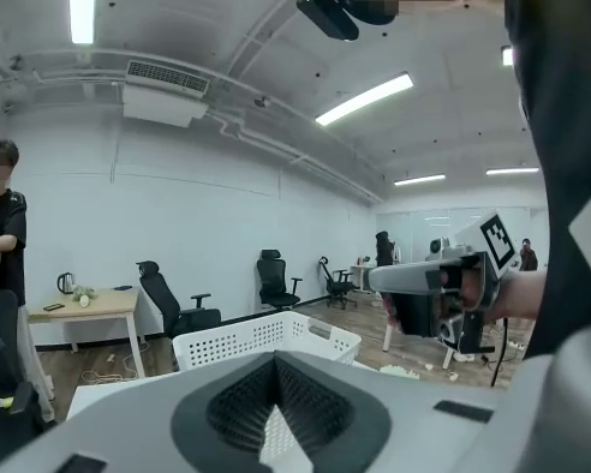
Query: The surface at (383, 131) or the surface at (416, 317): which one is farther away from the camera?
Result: the surface at (383, 131)
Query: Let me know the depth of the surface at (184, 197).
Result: 2.20 m
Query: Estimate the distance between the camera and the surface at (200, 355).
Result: 0.34 m
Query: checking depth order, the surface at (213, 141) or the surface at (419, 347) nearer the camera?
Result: the surface at (419, 347)
